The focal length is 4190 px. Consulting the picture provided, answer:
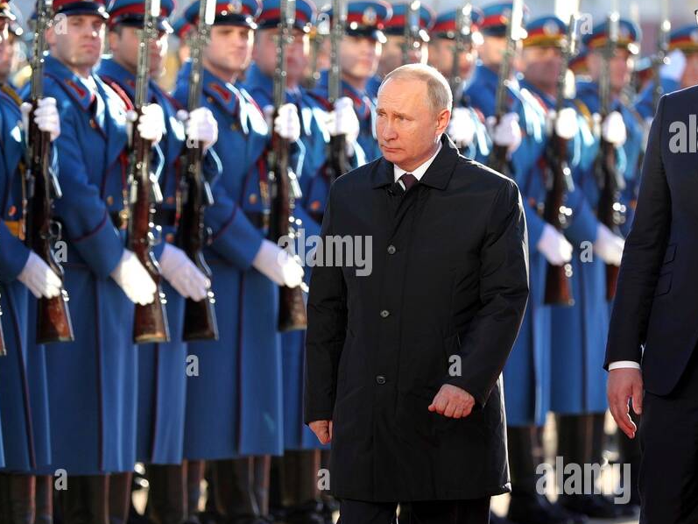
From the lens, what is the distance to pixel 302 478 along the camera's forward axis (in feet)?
55.9

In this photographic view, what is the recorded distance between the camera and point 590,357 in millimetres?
19910

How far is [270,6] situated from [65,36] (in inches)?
88.1

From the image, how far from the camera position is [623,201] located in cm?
2128

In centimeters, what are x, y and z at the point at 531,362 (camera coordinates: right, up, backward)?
(81, -45, -1867)

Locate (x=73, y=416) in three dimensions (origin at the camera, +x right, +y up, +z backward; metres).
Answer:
(-0.97, -0.55, -14.78)

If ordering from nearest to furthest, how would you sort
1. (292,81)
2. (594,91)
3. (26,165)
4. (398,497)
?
(398,497) < (26,165) < (292,81) < (594,91)

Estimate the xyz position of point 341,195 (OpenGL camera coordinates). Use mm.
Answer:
(-18, 170, -10767)

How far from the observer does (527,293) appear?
414 inches

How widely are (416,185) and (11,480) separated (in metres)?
3.80

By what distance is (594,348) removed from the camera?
19989 mm

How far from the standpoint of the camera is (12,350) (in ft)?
46.2

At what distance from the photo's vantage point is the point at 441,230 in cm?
1049

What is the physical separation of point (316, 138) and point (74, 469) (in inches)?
112

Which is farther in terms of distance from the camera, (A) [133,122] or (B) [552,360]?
(B) [552,360]

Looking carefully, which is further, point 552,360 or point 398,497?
point 552,360

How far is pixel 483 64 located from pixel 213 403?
3.76 metres

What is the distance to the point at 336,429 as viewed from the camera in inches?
418

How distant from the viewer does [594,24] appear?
23.0m

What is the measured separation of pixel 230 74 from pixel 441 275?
6045 millimetres

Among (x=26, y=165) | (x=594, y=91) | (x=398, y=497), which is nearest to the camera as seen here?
(x=398, y=497)

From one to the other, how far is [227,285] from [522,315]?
5.92 metres

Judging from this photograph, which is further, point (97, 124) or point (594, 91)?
point (594, 91)
